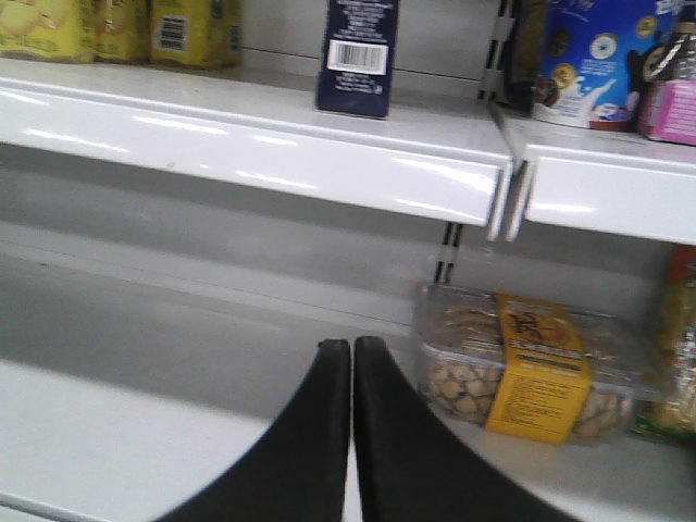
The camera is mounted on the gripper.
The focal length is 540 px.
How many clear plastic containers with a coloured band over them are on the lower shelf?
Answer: There is one clear plastic container with a coloured band on the lower shelf.
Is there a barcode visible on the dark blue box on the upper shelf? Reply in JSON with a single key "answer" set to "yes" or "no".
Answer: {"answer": "yes"}
In this picture, how far from the camera is the yellow label at [533, 364]?
Answer: around 46.7 centimetres
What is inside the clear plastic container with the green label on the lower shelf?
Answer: The label on the clear container is yellow-orange, not green, and inside are small light-brown pieces that look like nuts or snacks.
Looking at this photo, what's the depth of the spot at [262, 263]?
Answer: around 67.3 centimetres
